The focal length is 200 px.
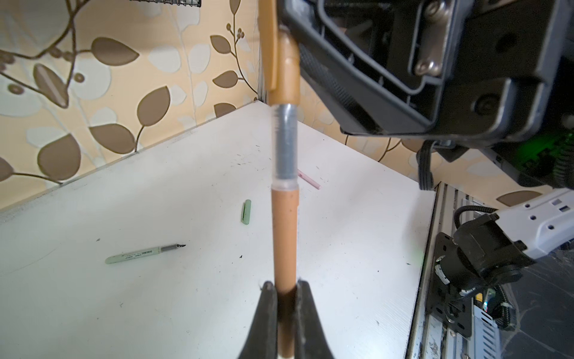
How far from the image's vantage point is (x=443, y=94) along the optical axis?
0.305 feet

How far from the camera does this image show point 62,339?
0.269 meters

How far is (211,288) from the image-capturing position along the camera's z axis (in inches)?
13.17

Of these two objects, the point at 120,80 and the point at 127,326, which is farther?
the point at 120,80

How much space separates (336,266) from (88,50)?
629 mm

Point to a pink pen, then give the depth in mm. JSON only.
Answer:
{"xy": [309, 179], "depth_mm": 539}

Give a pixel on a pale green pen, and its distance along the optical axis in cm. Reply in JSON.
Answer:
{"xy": [140, 253], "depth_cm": 35.5}

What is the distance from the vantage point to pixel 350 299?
35.2 cm

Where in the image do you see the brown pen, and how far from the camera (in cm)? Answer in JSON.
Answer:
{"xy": [284, 235], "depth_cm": 7.7}

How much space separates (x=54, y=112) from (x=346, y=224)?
2.090 feet

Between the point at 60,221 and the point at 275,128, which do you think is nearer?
the point at 275,128

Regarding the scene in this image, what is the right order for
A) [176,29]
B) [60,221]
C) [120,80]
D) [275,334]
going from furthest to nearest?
[176,29] > [120,80] > [60,221] > [275,334]

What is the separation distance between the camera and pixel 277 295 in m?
0.086

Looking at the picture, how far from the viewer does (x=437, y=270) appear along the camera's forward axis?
0.393m

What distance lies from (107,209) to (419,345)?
0.616 meters

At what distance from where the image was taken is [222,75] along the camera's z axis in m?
0.662

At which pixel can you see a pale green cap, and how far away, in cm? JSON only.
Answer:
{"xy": [245, 212], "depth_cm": 43.9}

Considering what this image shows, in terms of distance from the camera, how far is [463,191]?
0.599 metres

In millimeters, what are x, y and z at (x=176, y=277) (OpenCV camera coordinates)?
(-186, 156, 339)

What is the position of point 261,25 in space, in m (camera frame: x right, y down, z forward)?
(-0.009, -0.052, 0.072)

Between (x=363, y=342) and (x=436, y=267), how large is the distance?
213 mm
